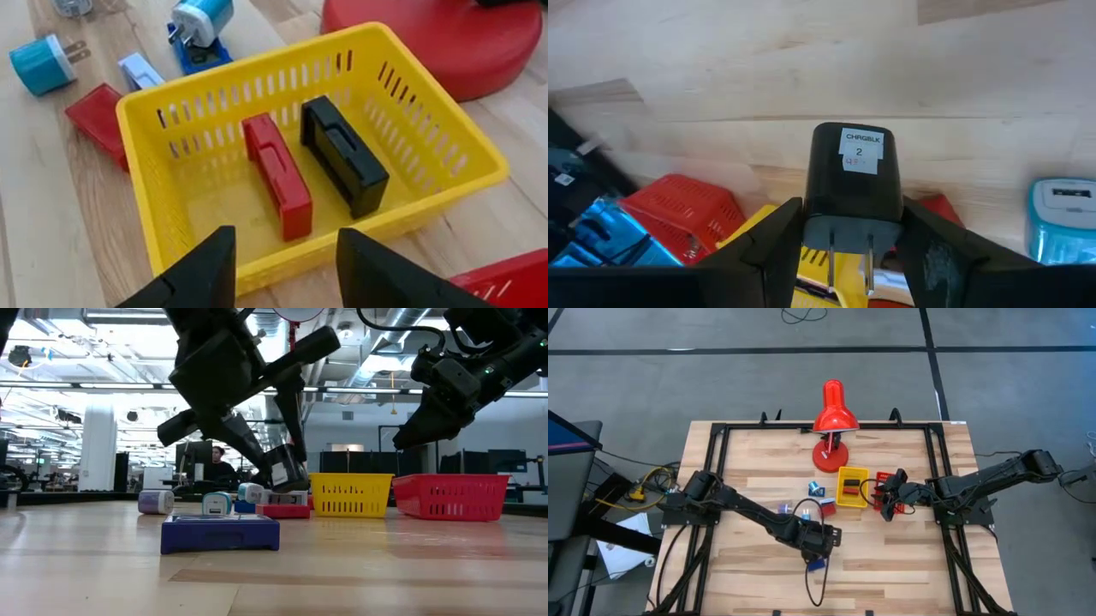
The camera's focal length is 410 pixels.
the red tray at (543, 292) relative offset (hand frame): 10 cm right; 4 cm down; 4 cm forward.
